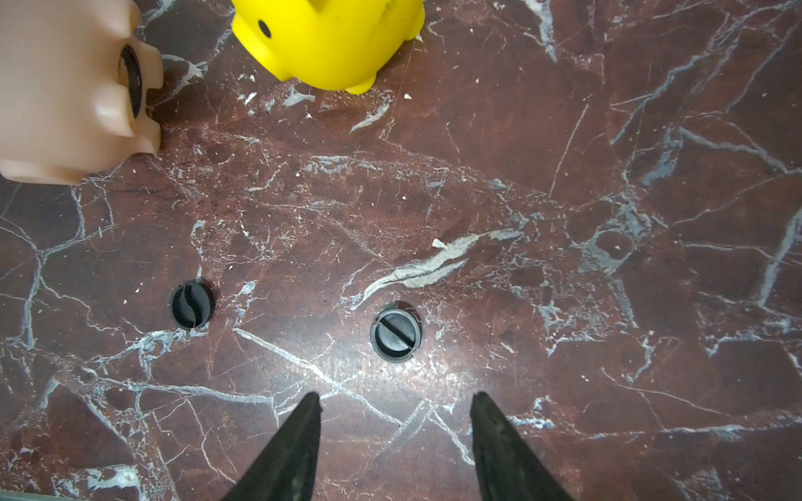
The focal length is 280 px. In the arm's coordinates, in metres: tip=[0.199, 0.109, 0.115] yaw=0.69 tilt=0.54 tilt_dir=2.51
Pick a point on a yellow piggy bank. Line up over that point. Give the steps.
Yellow piggy bank: at (327, 42)
Going straight down, the gripper lands at: (416, 334)
Error right in the image ~ -0.040 m
Error up in the image ~ 0.148 m
Image right, in the arm's axes = (cos(yaw), sin(yaw)) = (cos(0.69), sin(0.69)) = (0.771, 0.637)
Image up, in the arm's axes = (-sin(yaw), cos(yaw)) = (-0.637, 0.771)
Move = error right * image right + error up * image up = -0.040 * (0.771, 0.637) + 0.148 * (-0.637, 0.771) = (-0.125, 0.089) m
Target = tip + move = (0.199, 0.109) + (-0.125, 0.089) = (0.074, 0.198) m
Length of the move = sqrt((-0.125)**2 + 0.089**2) = 0.153 m
Lined up before the move (within 0.02 m)? 0.153 >= 0.02, so no
